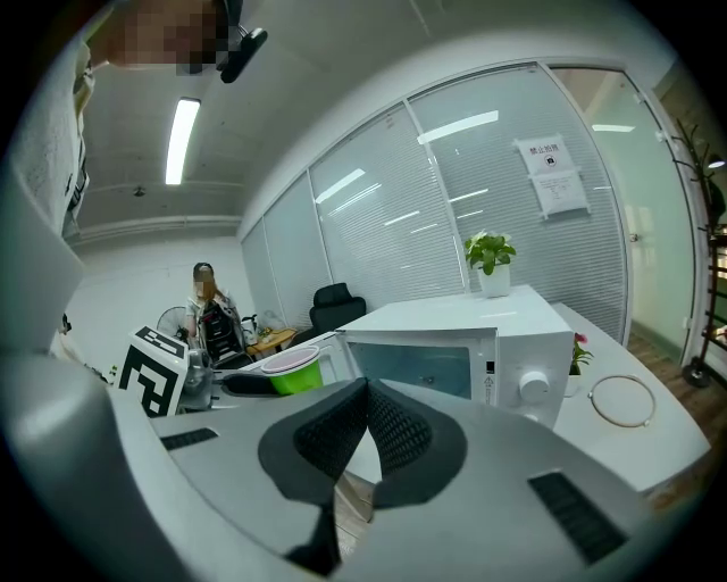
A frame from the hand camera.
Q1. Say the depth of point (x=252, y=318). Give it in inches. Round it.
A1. Approximately 250 in.

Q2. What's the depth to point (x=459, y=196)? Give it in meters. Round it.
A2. Approximately 2.15 m.

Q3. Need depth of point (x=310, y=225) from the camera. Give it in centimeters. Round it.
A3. Approximately 406 cm.

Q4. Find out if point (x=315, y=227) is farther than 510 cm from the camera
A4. No.

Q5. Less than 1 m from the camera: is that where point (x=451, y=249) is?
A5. No.

